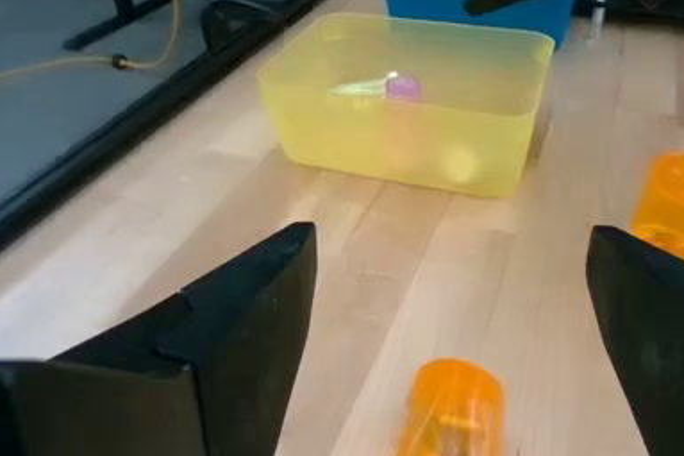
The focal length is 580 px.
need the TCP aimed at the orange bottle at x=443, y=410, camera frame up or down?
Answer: Down, in the camera frame.
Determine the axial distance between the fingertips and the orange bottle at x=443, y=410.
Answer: Around 8.7 cm forward.
